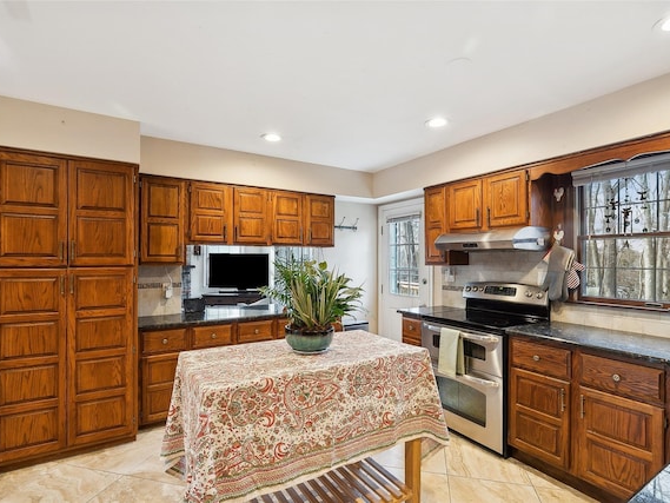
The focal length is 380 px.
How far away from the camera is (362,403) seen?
1.75 m

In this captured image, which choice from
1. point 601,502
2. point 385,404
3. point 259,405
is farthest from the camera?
point 601,502

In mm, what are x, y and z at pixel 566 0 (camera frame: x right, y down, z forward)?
(988, -1067, 1581)

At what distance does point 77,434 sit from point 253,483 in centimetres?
209

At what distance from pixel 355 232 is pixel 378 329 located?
1401 mm

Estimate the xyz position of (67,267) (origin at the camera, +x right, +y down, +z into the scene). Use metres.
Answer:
(-1.94, 0.12, 2.75)

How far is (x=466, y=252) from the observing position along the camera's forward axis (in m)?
3.85

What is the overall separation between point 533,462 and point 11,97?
436cm

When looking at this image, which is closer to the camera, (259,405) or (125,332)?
(259,405)

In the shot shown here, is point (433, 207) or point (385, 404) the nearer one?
point (385, 404)

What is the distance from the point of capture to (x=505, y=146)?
3131 mm

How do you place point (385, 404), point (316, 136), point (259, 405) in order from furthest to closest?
point (316, 136) → point (385, 404) → point (259, 405)

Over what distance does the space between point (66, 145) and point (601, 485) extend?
4124 mm

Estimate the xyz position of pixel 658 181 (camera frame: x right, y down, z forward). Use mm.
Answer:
(2206, -473, 2520)

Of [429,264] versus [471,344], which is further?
[429,264]

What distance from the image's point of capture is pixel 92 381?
2.83m

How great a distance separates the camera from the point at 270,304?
13.8 feet

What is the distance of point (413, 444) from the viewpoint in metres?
2.00

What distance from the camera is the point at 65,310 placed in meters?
2.74

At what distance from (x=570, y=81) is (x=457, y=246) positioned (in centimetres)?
152

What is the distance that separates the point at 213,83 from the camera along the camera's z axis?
7.77ft

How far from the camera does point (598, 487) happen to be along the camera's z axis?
2182mm

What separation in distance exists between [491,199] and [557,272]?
0.79m
